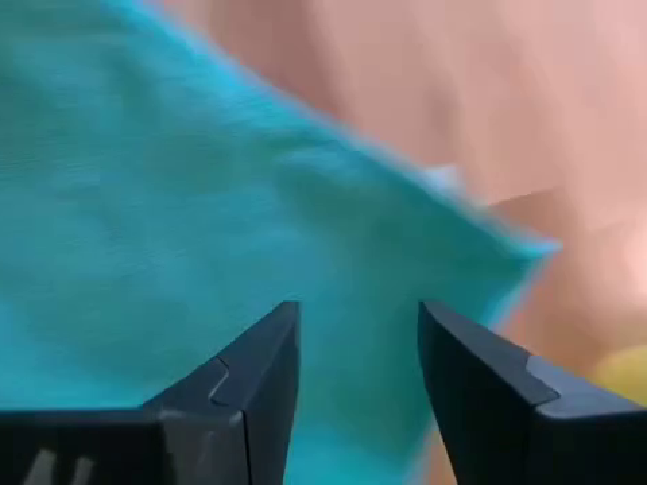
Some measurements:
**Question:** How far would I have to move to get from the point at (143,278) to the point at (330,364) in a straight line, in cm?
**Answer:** 7 centimetres

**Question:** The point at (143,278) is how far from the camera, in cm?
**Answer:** 14 centimetres

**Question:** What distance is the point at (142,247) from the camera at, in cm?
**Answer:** 14 centimetres

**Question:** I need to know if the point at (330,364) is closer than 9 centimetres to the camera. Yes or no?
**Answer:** no

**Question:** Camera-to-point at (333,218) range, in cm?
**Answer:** 16 centimetres

